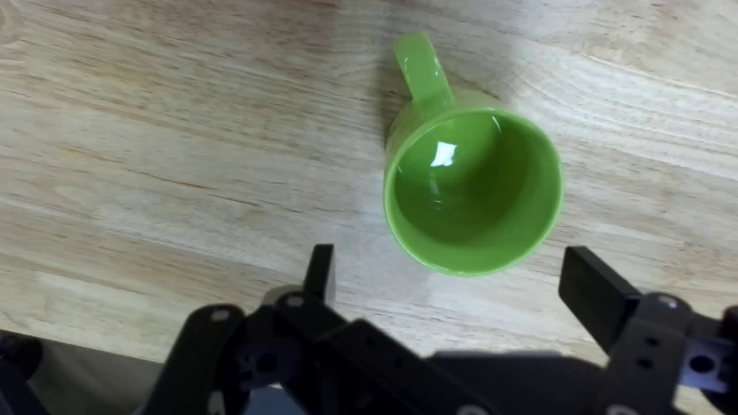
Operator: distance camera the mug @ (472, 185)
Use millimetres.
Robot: around 287 millimetres
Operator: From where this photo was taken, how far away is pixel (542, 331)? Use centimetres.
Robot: around 34.7 centimetres
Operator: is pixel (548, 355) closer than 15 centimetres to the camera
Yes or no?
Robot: yes
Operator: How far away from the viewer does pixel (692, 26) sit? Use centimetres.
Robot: around 25.4 centimetres
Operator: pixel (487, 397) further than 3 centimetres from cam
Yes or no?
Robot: yes
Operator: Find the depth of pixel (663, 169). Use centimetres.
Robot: around 28.8 centimetres
